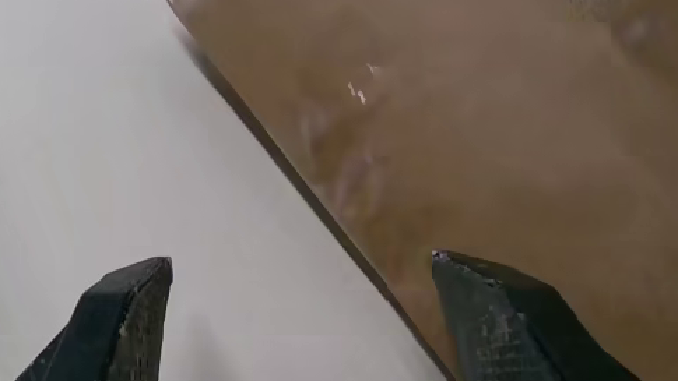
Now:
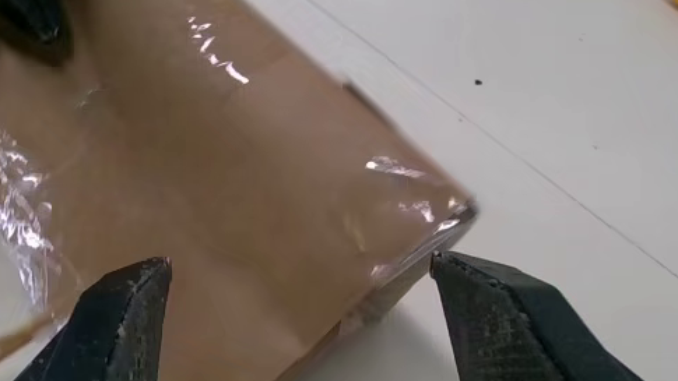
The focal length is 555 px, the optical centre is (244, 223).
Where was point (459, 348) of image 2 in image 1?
on the gripper
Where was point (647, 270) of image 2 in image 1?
out of view
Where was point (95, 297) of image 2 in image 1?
on the gripper
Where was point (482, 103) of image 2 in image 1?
out of view
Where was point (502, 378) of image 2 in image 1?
on the gripper
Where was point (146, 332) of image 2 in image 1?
on the gripper
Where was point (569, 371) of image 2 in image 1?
on the gripper
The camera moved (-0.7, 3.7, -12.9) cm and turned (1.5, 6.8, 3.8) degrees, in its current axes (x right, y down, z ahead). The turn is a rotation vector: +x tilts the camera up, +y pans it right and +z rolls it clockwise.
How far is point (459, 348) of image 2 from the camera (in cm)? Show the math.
Same point in image 1: it moves with the camera, so can't triangulate
Estimated depth ≈ 9.1 cm
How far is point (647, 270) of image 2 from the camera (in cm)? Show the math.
Same point in image 1: out of view, so can't triangulate
Estimated depth ≈ 26.8 cm
